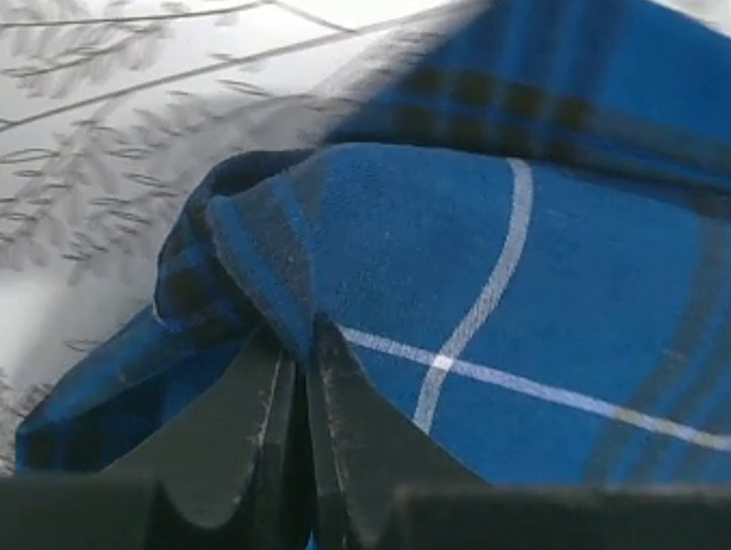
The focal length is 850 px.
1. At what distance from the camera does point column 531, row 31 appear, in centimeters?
~17.4 centimeters
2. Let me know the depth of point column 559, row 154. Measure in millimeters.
~183 millimeters
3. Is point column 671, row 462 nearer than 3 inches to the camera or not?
No
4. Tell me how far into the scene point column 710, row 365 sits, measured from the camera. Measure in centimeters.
~18.9 centimeters
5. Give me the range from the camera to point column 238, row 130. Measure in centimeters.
~16.7 centimeters
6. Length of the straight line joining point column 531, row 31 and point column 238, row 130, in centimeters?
~6.4 centimeters
